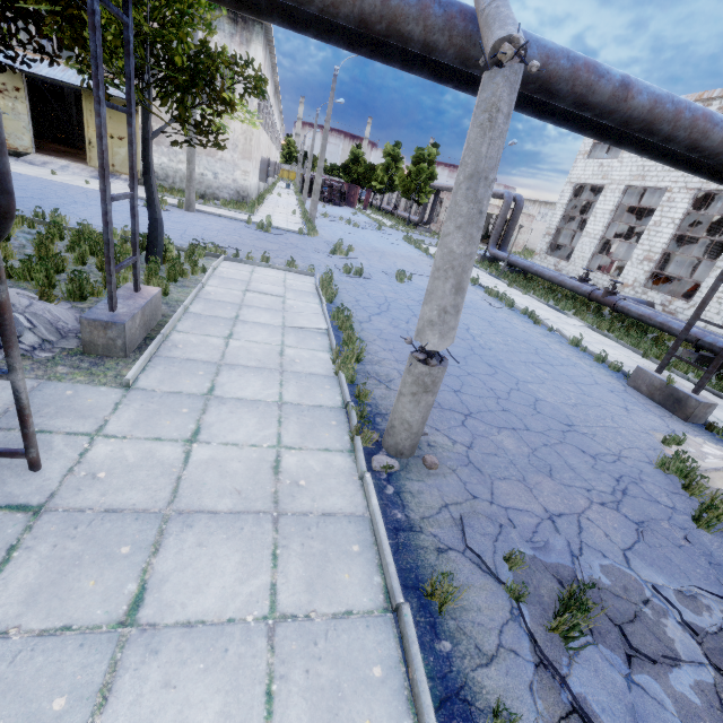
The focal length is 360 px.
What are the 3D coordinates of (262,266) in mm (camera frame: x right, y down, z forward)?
(-3303, -3189, 12078)

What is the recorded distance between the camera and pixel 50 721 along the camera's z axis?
2.08 metres

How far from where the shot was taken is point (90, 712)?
7.06ft

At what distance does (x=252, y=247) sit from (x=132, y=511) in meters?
12.6

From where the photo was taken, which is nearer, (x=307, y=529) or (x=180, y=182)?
(x=307, y=529)

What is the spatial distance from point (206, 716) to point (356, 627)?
1.14m

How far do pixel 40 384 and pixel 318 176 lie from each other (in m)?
22.7

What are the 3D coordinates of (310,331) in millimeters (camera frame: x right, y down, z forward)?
(-1154, -672, 8117)

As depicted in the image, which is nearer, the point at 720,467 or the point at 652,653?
the point at 652,653

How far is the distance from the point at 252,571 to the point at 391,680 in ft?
4.45

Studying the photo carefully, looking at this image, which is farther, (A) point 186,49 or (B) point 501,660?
(A) point 186,49

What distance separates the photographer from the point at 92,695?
7.27 ft

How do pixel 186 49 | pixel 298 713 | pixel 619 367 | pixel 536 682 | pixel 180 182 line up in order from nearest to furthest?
pixel 298 713 < pixel 536 682 < pixel 186 49 < pixel 619 367 < pixel 180 182

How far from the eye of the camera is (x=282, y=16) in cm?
486

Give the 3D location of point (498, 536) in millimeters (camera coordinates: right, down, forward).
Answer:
(1523, 1937, 4012)

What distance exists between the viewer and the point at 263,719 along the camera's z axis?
2301 mm

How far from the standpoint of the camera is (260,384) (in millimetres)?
5723

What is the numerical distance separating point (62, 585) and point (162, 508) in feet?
2.80

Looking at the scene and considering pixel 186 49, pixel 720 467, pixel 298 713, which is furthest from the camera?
pixel 186 49

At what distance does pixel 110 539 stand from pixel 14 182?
19.1 m

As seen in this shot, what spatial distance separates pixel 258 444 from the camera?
4508 mm

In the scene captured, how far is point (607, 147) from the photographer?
26156 mm

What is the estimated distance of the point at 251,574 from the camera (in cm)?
308
